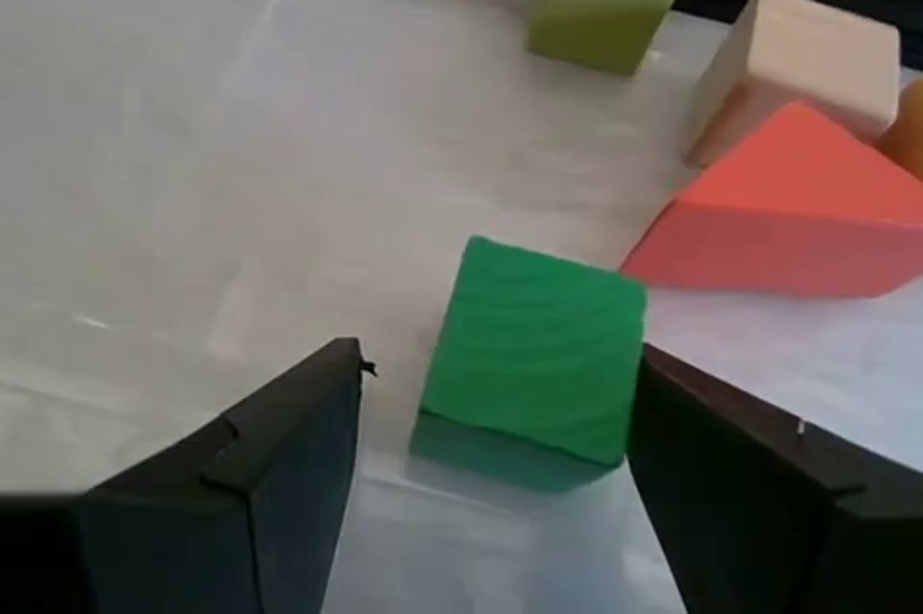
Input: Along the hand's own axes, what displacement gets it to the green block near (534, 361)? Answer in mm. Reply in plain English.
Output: 5 mm right, 9 mm up and 12 mm back in the hand's frame.
